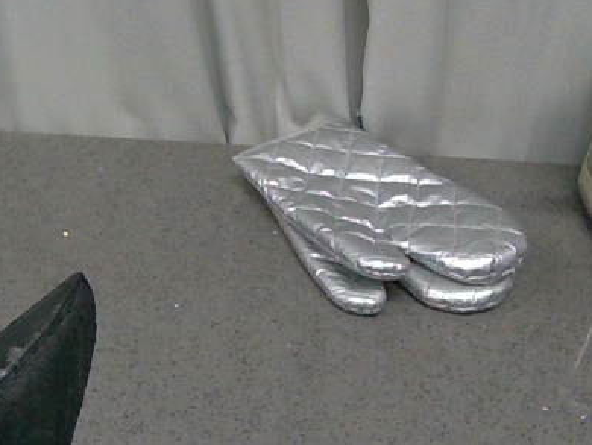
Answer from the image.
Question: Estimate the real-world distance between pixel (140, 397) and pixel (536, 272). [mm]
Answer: ~354 mm

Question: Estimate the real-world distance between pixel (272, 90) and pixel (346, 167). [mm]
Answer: ~140 mm

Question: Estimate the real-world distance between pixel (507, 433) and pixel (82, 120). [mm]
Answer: ~548 mm

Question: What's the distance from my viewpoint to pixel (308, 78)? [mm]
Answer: 645 mm from the camera.

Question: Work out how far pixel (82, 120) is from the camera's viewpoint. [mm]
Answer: The depth is 699 mm.

